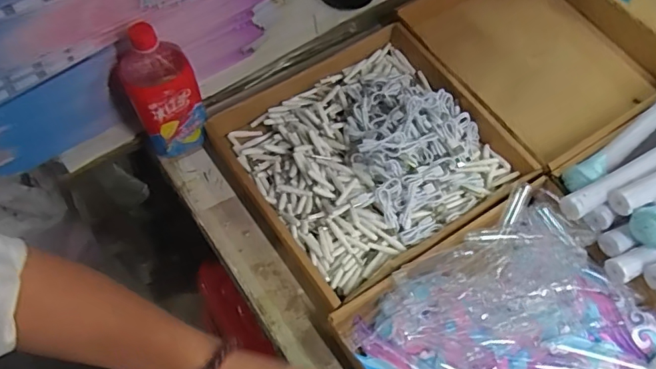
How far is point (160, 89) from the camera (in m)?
0.616
